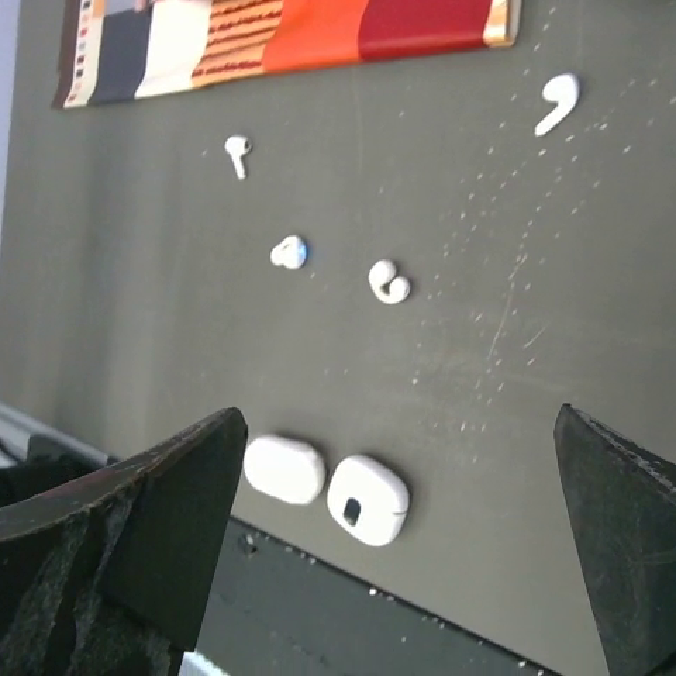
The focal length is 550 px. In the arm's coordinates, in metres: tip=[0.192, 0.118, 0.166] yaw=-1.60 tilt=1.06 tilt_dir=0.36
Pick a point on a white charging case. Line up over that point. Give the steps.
White charging case: at (368, 499)
Spot straight below the gripper: (578, 400)
Offset right in the picture ≈ -0.120 m
Offset up in the picture ≈ -0.061 m
Picture right, in the arm's axes = (cos(yaw), sin(yaw)) = (cos(-1.60), sin(-1.60)) = (-0.029, -1.000)
Picture up, in the arm's axes = (-sin(yaw), cos(yaw)) = (1.000, -0.029)
Move = offset right × picture right + offset up × picture up = -0.120 × (-0.029, -1.000) + (-0.061) × (1.000, -0.029) = (-0.058, 0.122) m
Target = tip + move = (0.192, 0.118) + (-0.058, 0.122) = (0.134, 0.240) m
Length of the move = √((-0.058)² + 0.122²) = 0.135 m
Lined up already (within 0.02 m)? 0.135 ≥ 0.02, so no
